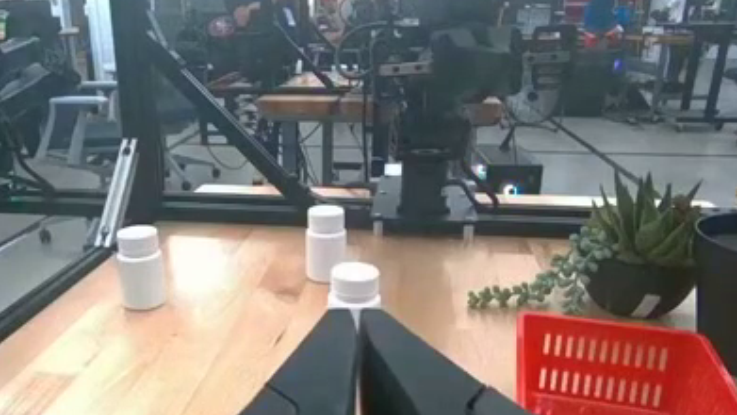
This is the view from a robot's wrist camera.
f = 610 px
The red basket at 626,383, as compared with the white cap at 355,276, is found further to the right in the image.
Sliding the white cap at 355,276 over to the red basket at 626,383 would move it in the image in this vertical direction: down.
